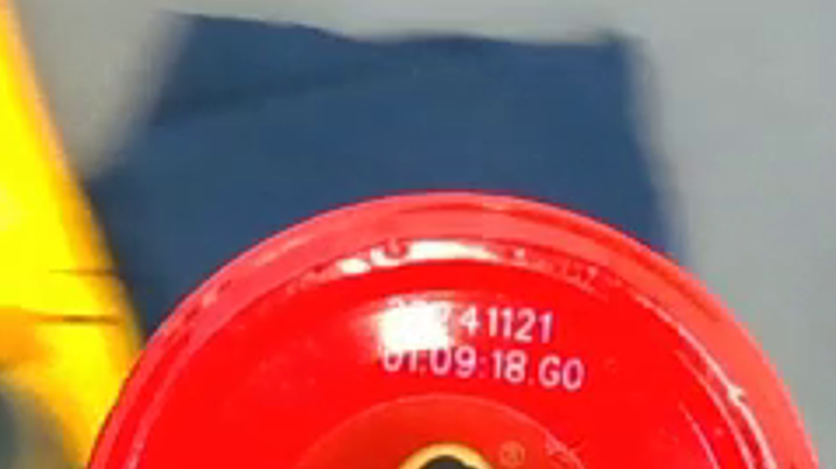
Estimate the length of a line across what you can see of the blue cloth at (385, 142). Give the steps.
Physical span ~ 18.9 cm
Edge pixels: (87, 184), (638, 107)
Span in pixels = sqrt((638 - 87)**2 + (184 - 107)**2) = 556 px
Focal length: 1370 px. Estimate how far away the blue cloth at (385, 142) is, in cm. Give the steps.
Depth = focal length * physical span / span in pixels = 1370 * 18.9 / 556 = 46.6 cm
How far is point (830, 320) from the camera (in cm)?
48.2
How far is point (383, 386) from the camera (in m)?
0.117
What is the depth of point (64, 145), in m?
0.482
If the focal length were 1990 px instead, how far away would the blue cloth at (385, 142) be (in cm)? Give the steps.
Depth = focal length * physical span / span in pixels = 1990 * 18.9 / 556 = 67.6 cm
